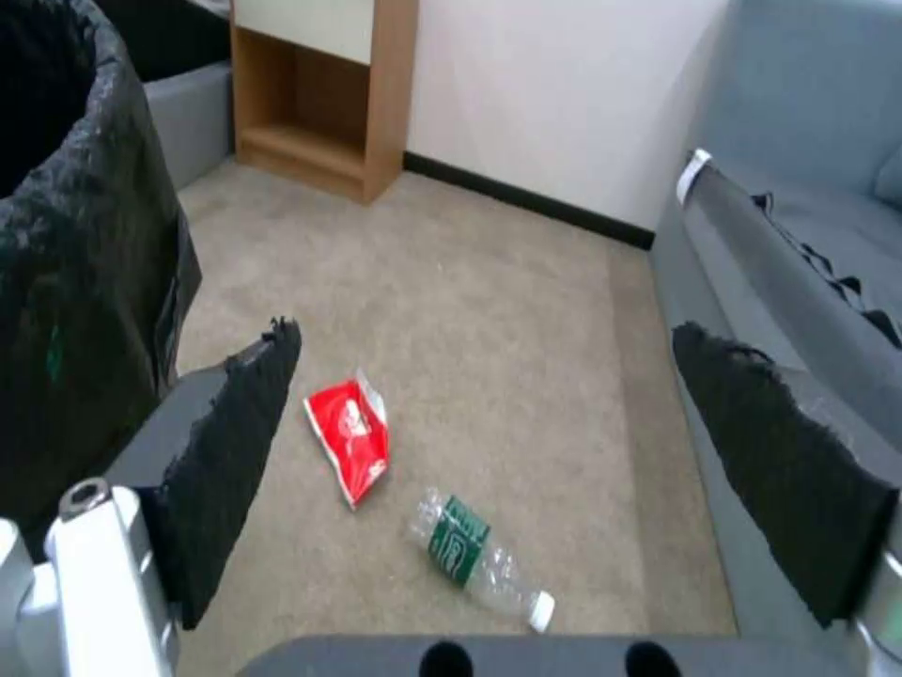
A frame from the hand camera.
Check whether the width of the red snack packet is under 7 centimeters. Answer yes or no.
no
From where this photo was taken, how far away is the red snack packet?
62 centimeters
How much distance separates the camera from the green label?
52 centimeters
